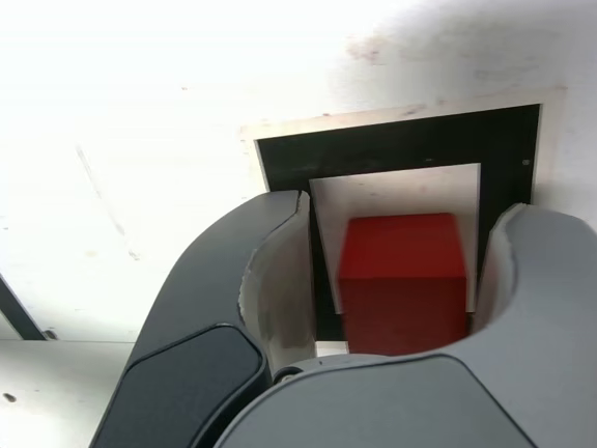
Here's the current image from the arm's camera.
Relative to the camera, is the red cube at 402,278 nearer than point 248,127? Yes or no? Yes
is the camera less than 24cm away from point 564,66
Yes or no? Yes
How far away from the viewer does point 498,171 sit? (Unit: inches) 5.6in, roughly.
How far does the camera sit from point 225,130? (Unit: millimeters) That's 154mm.
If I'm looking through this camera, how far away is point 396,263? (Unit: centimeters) It's about 13.2cm away.
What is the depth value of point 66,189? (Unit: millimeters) Estimated at 185mm.
